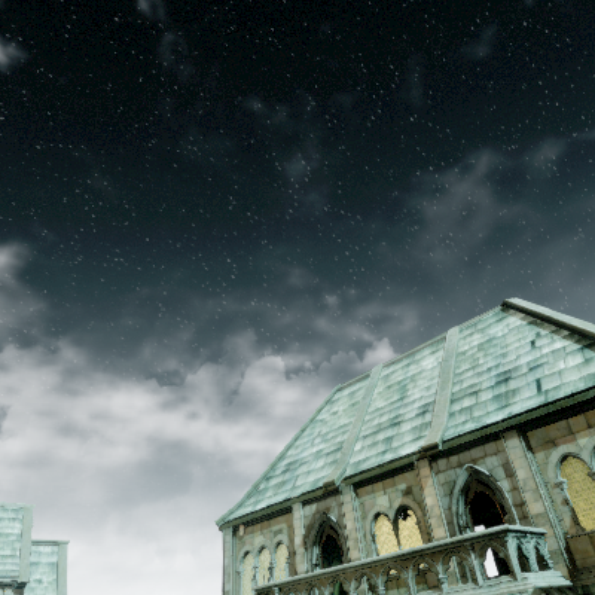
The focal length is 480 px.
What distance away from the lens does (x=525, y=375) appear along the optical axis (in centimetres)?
1557

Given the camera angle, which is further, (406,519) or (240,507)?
(406,519)

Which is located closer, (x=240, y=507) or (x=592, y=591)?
(x=592, y=591)

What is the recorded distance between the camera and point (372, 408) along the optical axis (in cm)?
2109

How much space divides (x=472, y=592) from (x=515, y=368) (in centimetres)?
731

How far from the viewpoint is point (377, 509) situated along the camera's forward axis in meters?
16.9

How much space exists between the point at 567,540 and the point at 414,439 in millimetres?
5465

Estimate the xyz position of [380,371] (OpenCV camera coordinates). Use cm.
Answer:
(413, 369, 2353)

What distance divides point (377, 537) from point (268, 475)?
771 cm

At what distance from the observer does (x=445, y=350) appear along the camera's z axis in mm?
20447

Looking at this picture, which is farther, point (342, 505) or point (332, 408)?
point (332, 408)

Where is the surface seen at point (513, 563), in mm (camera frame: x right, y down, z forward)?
(4975, 6076, 11127)

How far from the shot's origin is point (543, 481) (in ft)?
43.7

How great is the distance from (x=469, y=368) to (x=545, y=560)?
23.5 feet

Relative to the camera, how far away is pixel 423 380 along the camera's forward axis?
20.0 m

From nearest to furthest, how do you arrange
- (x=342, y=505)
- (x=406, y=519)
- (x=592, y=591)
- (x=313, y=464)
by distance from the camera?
(x=592, y=591) < (x=342, y=505) < (x=313, y=464) < (x=406, y=519)

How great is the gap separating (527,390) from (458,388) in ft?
9.94

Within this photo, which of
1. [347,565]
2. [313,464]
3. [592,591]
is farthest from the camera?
[313,464]

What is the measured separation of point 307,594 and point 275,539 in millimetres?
4936

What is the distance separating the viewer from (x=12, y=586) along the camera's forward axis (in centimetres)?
3650

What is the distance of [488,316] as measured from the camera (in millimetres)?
20477

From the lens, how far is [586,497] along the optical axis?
23.2 meters

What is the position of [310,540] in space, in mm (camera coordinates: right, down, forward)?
(547, 9038, 18376)
